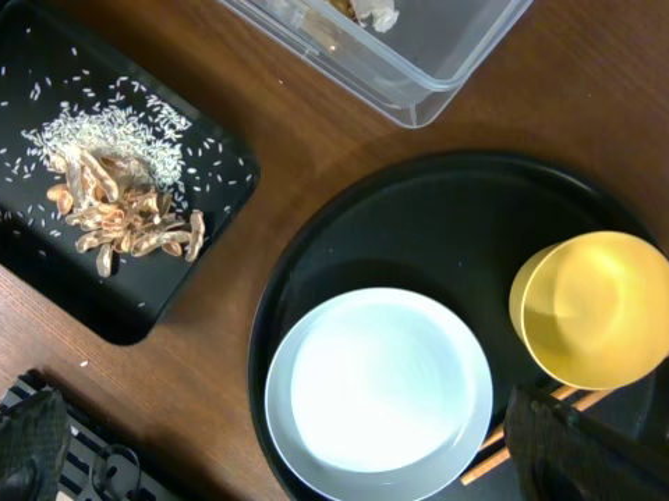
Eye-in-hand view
In this image, the depth of pixel x=562, y=391 is roughly 40.6 cm.
In this image, the depth of pixel x=141, y=276 is roughly 37.2 cm.
In this image, the depth of pixel x=282, y=324 is roughly 38.4 cm.
In this image, the depth of pixel x=244, y=297 is roughly 38.3 cm.
In this image, the depth of pixel x=489, y=426 is roughly 40.6 cm.
In this image, the depth of pixel x=271, y=120 is roughly 37.5 cm.
Looking through the camera, pixel x=346, y=163 is about 38.3 cm away.
